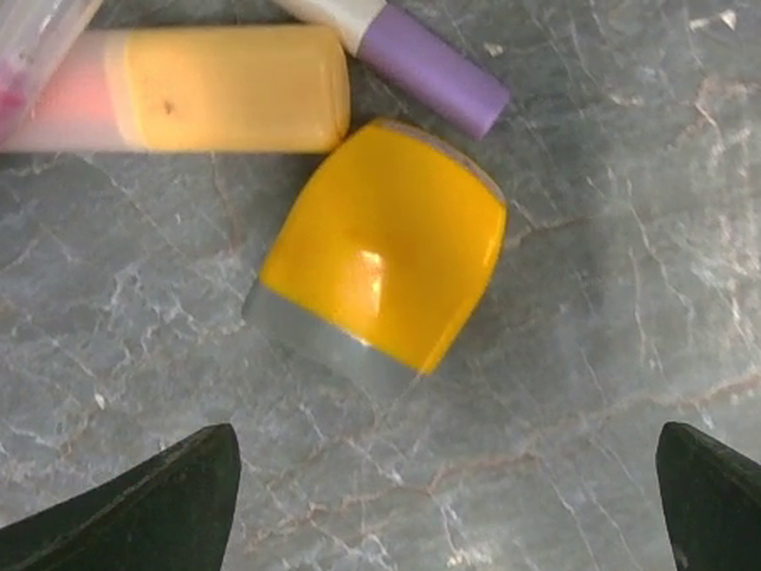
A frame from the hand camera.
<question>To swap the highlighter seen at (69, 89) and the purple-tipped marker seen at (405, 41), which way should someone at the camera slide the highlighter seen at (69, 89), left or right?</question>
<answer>Right</answer>
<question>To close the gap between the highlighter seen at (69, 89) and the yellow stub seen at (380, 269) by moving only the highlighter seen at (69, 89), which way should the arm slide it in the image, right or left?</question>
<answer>Right</answer>
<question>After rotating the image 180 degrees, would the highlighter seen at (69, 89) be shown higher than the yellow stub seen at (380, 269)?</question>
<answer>No</answer>
